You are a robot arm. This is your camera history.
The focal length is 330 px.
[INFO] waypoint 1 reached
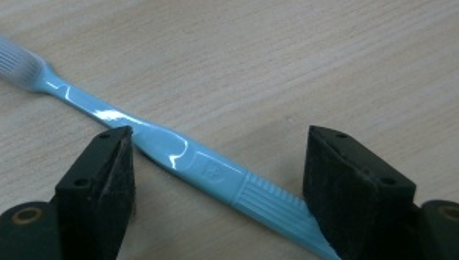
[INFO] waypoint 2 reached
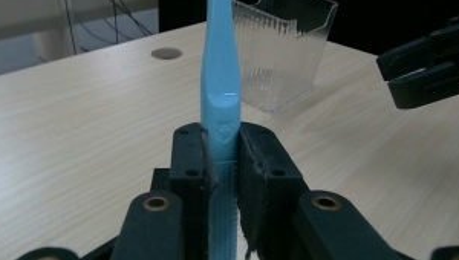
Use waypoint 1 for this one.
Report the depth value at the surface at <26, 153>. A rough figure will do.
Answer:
approx. 0.10m
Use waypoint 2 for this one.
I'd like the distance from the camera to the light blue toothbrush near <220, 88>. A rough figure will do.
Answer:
approx. 0.09m
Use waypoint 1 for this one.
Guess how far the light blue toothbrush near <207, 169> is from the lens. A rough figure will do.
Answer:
approx. 0.10m
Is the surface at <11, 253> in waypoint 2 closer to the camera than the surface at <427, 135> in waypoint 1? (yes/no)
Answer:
no
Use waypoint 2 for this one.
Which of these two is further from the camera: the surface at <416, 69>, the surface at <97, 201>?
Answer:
the surface at <416, 69>
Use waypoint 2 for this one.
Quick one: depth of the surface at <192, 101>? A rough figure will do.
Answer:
approx. 0.39m
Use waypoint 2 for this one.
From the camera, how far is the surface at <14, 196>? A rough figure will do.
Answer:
approx. 0.25m
